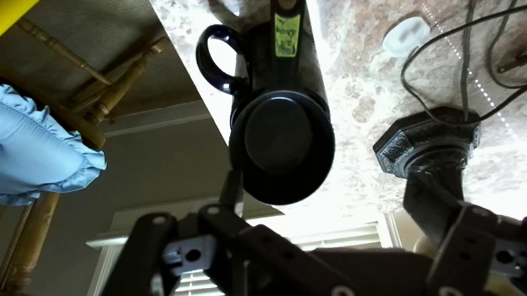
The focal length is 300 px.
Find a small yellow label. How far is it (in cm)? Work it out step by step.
Pixel: (286, 24)
Opposite edges: (275, 35), (298, 36)
Size in pixels = √((298 − 275)² + (36 − 35)²) = 23 px
Real size ≈ 1.6 cm
Distance from the camera = focal length × real size ÷ size in pixels = 300 × 1.6 ÷ 23 = 20.9 cm
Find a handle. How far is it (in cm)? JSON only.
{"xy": [229, 83], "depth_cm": 22.9}
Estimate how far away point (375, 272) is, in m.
0.086
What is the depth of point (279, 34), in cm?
20.2
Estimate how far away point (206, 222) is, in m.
0.108
